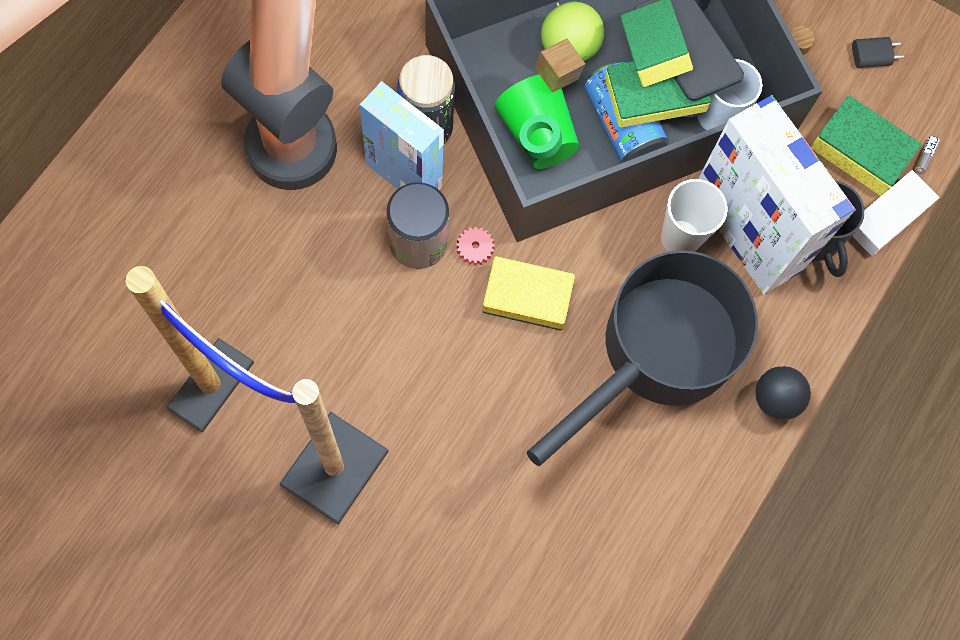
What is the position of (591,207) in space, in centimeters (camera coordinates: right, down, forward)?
(14.0, -14.2, 163.1)

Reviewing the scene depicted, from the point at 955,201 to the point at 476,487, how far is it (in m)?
1.496

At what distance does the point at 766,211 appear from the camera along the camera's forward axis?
1.498m

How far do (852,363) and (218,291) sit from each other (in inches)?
54.34

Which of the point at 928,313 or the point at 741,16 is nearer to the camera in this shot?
the point at 741,16

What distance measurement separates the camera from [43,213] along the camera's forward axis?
1624mm

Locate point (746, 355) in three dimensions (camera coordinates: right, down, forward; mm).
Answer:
(311, 41, 1511)

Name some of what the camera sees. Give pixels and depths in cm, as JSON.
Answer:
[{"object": "ball", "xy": [783, 393], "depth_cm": 152.9}, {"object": "jar", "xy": [429, 90], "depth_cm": 154.2}]

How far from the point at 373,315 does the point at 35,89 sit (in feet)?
4.368

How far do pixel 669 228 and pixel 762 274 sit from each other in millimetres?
135

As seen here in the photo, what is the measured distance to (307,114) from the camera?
1.492 m

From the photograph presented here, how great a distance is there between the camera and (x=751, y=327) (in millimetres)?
1536

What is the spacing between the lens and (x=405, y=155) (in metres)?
1.525

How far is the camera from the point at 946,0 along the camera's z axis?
2738mm

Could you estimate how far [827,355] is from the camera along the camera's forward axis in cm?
161.1

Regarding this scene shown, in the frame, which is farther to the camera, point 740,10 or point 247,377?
point 740,10

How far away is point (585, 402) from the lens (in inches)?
57.98

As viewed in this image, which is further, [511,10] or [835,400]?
[835,400]
